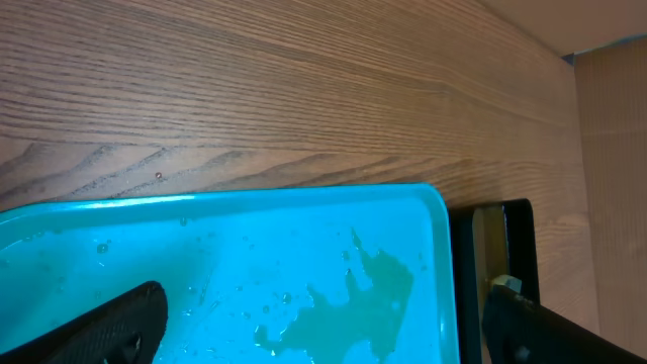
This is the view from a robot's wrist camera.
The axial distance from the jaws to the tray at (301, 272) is 5.5 inches.
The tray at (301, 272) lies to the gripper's left.
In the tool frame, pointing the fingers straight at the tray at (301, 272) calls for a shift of 0.7 inches to the left and 4.4 inches down.
